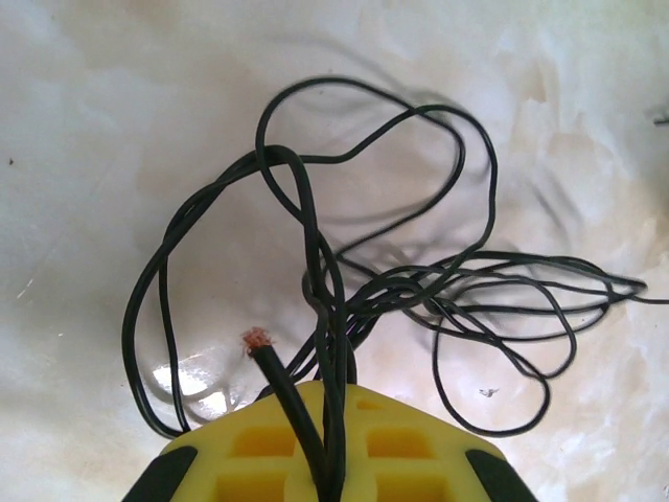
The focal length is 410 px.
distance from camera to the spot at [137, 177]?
roughly 93 millimeters
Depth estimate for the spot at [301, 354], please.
roughly 120 millimeters
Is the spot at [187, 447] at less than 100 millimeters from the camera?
yes
